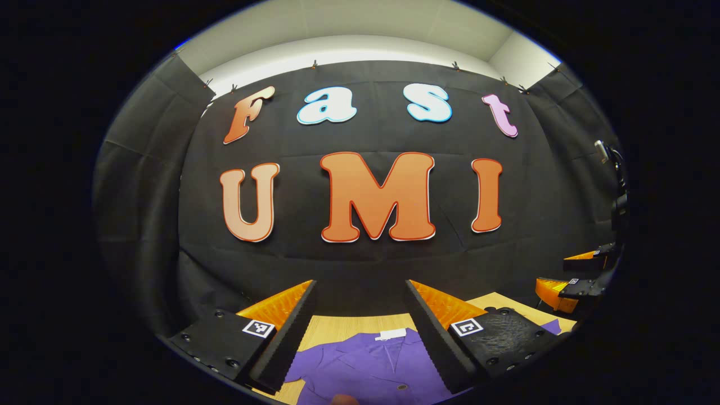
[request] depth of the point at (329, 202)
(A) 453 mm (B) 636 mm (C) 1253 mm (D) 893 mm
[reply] B
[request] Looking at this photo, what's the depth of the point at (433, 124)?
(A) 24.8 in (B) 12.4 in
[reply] A
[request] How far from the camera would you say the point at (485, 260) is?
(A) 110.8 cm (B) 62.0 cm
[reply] B
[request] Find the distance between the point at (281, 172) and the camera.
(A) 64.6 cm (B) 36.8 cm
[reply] A
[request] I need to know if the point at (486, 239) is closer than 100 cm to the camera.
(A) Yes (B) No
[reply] A
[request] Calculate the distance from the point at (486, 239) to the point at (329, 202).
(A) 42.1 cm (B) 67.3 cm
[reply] B
